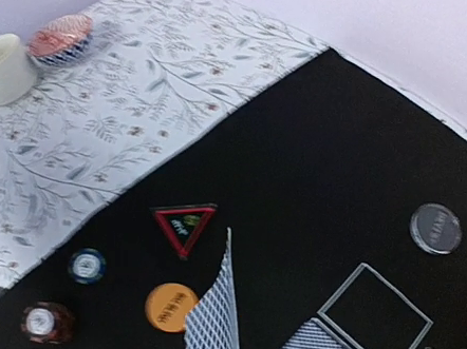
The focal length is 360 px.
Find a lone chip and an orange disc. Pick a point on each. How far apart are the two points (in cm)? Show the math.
Lone chip: at (87, 266), depth ≈ 35.9 cm
Orange disc: at (171, 307), depth ≈ 33.4 cm
Offset in the image plane ≈ 10.2 cm
Depth offset = 35.9 - 33.4 = 2.5 cm
Straight-line distance = sqrt(offset in the image plane^2 + depth offset^2) = sqrt(10.2^2 + 2.5^2) = 10.5 cm
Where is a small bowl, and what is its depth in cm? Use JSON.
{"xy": [61, 39], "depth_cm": 53.7}
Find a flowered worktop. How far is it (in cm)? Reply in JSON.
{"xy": [107, 142], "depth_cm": 44.2}
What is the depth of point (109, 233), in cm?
37.8
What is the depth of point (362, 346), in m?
0.308
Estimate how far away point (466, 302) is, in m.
0.318
